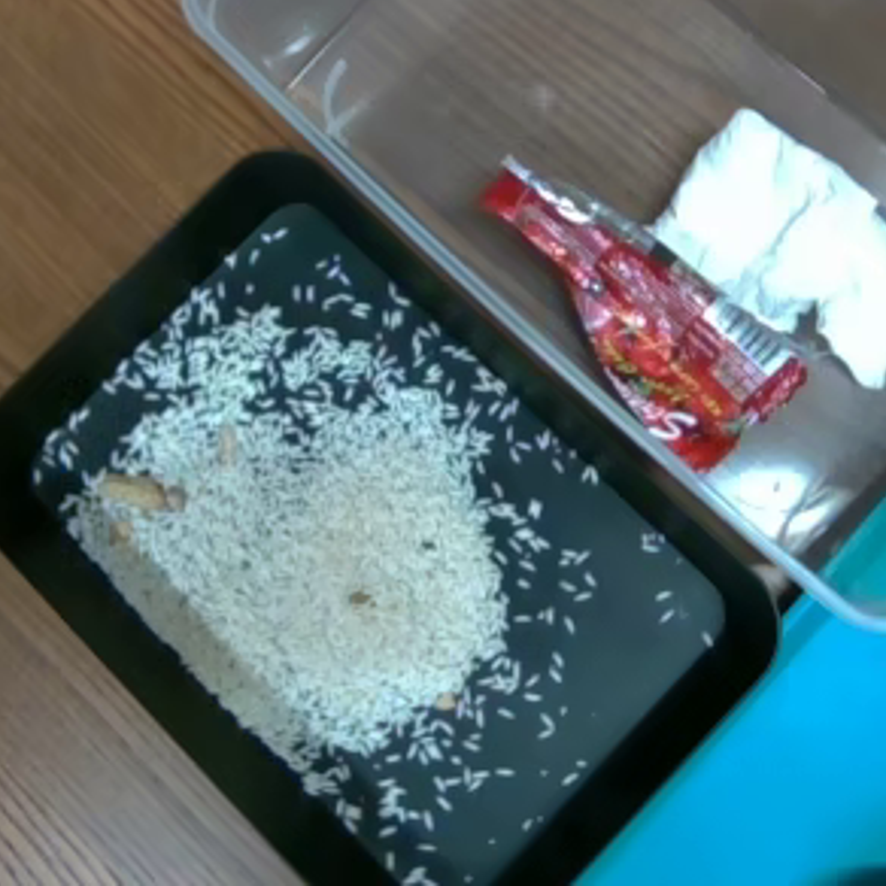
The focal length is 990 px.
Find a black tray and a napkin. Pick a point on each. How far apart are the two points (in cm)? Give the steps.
Black tray: pixel (59, 414), depth ≈ 41.0 cm
Napkin: pixel (790, 250), depth ≈ 36.8 cm
Gap across the image ≈ 29.7 cm
Depth gap = 41.0 - 36.8 = 4.2 cm
Straight-line distance = sqrt(gap across the image^2 + depth gap^2) = sqrt(29.7^2 + 4.2^2) = 30.0 cm
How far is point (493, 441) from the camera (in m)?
0.400
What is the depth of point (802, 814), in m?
0.373
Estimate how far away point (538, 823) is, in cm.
37.8
